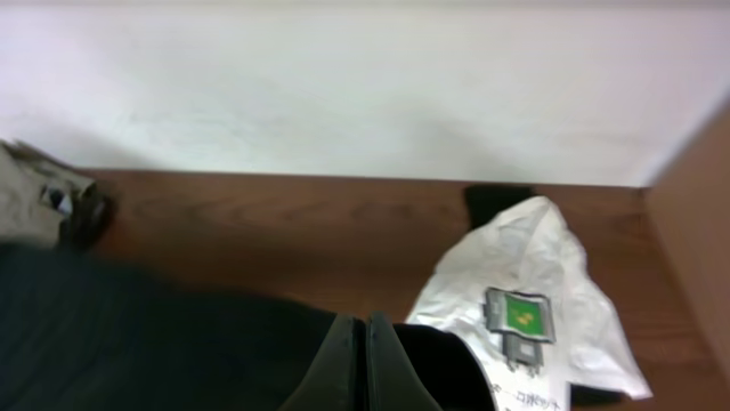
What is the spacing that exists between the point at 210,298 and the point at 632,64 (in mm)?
637

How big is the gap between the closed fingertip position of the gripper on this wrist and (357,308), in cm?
53.4

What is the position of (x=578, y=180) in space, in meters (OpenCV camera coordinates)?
(0.435, -0.046, 0.736)

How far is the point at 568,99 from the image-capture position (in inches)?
23.04

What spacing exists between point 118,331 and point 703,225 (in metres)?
0.823

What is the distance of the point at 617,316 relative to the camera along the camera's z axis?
1.920 feet

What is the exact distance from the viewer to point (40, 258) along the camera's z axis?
39.0cm

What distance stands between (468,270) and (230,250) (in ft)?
1.393

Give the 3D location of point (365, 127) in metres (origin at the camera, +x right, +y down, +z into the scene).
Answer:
(0.007, -0.137, 0.665)

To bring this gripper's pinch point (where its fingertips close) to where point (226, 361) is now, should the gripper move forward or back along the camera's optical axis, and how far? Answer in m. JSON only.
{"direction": "forward", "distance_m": 0.246}

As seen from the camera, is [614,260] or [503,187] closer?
[614,260]

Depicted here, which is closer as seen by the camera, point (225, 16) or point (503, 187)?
point (225, 16)

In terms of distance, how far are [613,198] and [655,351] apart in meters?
0.296

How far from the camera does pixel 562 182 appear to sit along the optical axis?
742 mm

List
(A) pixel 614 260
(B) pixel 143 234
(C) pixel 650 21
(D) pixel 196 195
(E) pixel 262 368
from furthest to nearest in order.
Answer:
(D) pixel 196 195, (B) pixel 143 234, (A) pixel 614 260, (C) pixel 650 21, (E) pixel 262 368

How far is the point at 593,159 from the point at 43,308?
84.2 cm

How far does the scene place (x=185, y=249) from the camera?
2.263 ft

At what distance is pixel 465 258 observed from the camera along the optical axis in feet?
2.055

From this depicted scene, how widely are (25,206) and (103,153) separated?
163 mm

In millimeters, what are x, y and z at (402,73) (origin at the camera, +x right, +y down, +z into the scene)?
(62, -201, 571)

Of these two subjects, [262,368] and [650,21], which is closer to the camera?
[262,368]

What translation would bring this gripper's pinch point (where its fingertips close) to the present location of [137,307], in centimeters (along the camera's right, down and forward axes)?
(-22.3, 6.9, 27.1)

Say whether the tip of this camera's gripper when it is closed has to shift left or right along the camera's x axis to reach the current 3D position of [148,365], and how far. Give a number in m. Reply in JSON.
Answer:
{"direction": "left", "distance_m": 0.201}

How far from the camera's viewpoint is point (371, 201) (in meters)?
0.742

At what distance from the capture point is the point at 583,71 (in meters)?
0.545

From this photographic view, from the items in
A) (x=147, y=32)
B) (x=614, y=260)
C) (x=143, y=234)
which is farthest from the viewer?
(x=143, y=234)

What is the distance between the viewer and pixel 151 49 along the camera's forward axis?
1.867 ft
